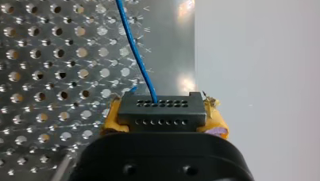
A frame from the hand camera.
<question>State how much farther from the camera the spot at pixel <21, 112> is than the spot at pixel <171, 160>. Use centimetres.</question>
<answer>16.0 centimeters</answer>
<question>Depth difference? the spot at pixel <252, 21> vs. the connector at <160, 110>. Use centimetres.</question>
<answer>16.1 centimeters</answer>
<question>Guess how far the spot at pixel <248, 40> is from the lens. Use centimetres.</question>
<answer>28.1 centimeters</answer>
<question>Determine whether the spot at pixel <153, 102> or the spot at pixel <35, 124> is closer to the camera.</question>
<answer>the spot at pixel <153, 102></answer>
